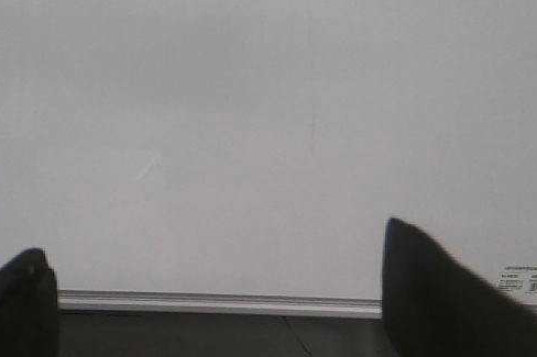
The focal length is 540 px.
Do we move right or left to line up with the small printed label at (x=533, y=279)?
right
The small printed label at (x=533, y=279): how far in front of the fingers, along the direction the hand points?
0.259 m
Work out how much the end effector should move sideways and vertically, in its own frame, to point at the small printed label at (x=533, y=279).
0.241 m to the right; 0.180 m down
